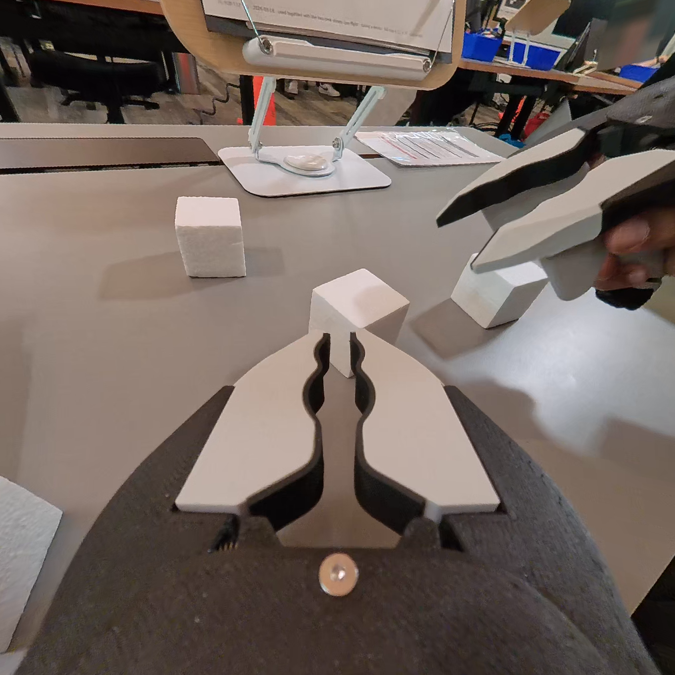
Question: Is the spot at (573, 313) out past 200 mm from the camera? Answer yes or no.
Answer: Yes

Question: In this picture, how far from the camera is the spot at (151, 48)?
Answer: Estimated at 146.9 cm.

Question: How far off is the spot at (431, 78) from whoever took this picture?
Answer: 41.1 cm, roughly.

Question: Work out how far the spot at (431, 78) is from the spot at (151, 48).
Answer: 165.9 cm

